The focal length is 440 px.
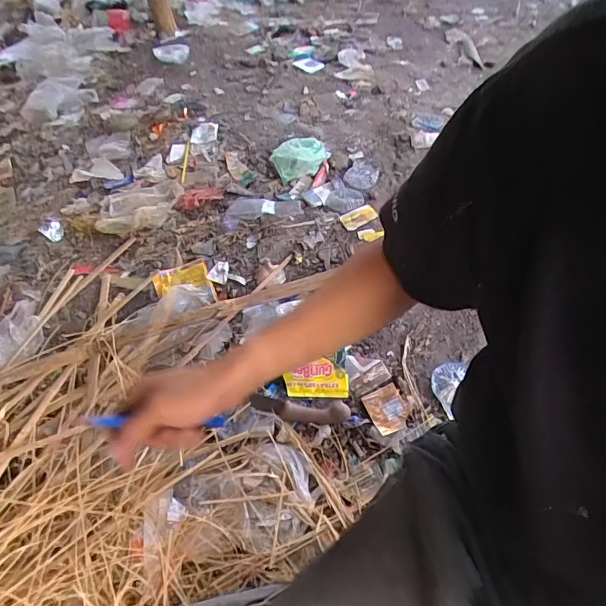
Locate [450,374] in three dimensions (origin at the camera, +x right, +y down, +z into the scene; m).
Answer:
(0.284, 0.137, 0.844)

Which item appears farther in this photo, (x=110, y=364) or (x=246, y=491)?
(x=110, y=364)

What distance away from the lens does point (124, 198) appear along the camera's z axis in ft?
3.81

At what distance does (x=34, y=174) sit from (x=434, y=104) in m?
1.23

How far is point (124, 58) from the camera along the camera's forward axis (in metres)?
1.62

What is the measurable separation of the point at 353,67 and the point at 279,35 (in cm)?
49.7

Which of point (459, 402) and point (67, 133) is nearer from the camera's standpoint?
point (459, 402)

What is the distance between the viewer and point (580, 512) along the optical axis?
0.982 feet

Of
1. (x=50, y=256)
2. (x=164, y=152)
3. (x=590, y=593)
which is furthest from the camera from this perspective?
(x=164, y=152)

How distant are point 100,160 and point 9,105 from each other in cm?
50.0

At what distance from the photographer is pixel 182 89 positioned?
4.762ft

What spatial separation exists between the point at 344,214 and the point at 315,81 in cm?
70.5

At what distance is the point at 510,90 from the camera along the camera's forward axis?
0.805 feet

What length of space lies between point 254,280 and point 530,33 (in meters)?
1.48

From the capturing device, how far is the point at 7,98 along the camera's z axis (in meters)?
1.51

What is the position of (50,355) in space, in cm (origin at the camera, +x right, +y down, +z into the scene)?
(-51.3, 10.6, 88.9)

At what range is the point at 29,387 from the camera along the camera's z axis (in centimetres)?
88.8

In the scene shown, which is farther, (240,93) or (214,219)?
(240,93)

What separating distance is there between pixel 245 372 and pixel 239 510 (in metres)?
0.45

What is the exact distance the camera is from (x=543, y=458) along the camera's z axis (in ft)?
0.96

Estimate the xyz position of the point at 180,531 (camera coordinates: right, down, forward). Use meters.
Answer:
(-0.200, 0.373, 0.713)

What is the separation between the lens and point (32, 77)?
5.031 ft

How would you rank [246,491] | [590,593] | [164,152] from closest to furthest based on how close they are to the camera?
[590,593] → [246,491] → [164,152]
